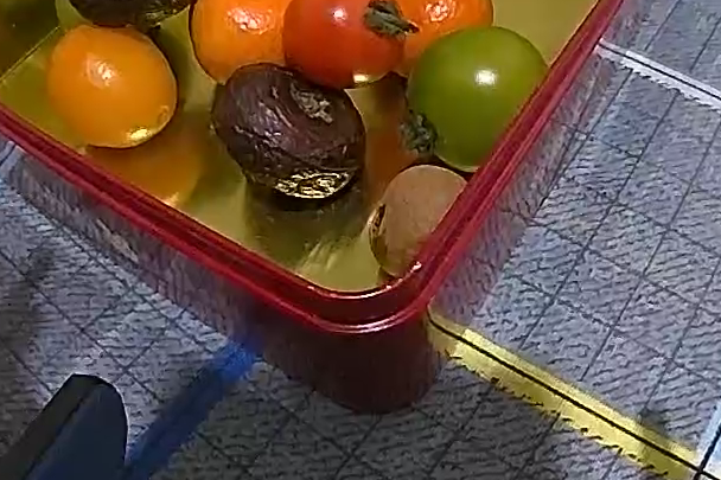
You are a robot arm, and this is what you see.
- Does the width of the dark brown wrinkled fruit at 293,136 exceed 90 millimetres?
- No.
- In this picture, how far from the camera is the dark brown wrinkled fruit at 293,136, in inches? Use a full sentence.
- The dark brown wrinkled fruit at 293,136 is at a depth of 6.7 inches.
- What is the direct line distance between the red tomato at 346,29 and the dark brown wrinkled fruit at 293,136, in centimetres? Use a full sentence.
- Between the red tomato at 346,29 and the dark brown wrinkled fruit at 293,136, the distance is 2.9 centimetres.
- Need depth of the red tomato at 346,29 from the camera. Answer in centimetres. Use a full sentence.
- The red tomato at 346,29 appears at a camera distance of 17.3 centimetres.
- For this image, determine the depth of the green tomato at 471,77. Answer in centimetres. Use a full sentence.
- The green tomato at 471,77 has a depth from the camera of 17.2 centimetres.
